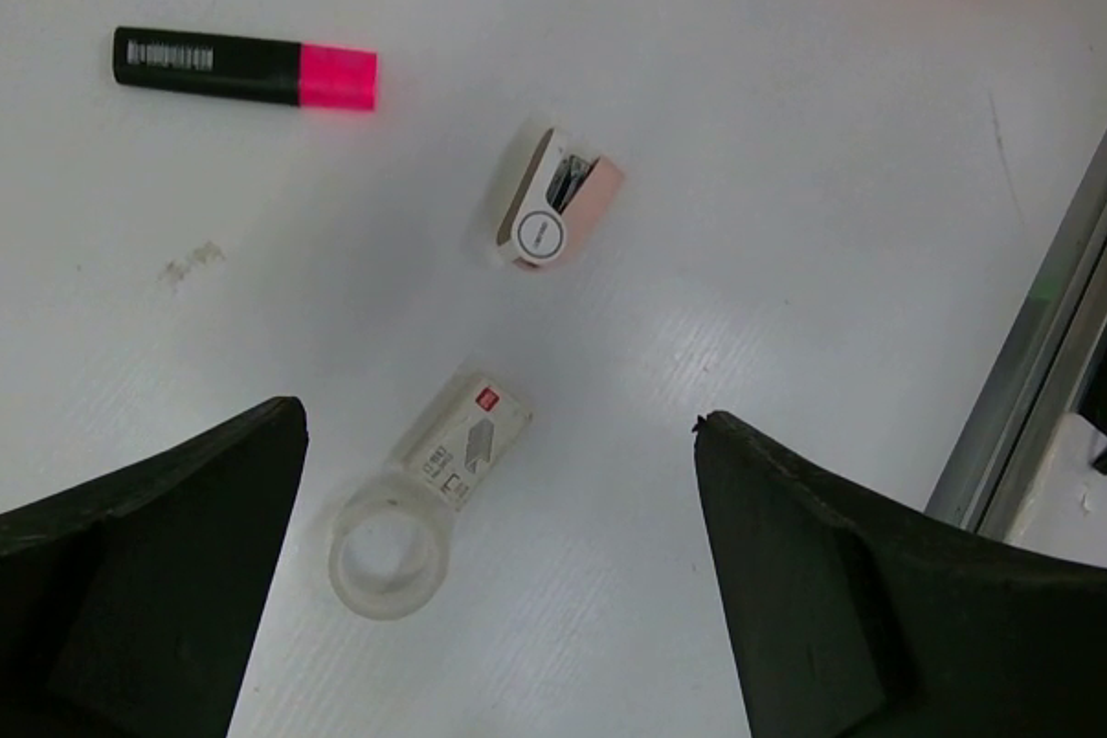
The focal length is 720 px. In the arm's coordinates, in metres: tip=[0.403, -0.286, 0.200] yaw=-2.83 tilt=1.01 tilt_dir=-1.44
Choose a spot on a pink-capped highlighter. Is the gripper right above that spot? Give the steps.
Pink-capped highlighter: pixel (281, 72)
Where the gripper would land: (405, 416)
Gap right in the picture ~ -0.057 m
Gap up in the picture ~ 0.142 m
Picture right, in the arm's axes = (cos(yaw), sin(yaw)) = (cos(-2.83), sin(-2.83)) = (-0.952, -0.307)
Picture up, in the arm's axes = (-sin(yaw), cos(yaw)) = (0.307, -0.952)
Move = gap right * picture right + gap up * picture up = -0.057 * (-0.952, -0.307) + 0.142 * (0.307, -0.952) = (0.098, -0.118) m
Goal = tip + move = (0.403, -0.286) + (0.098, -0.118) = (0.501, -0.404) m
Distance to move = sqrt(0.098**2 + (-0.118)**2) = 0.153 m
Lined up (within 0.02 m)? 0.153 >= 0.02, so no
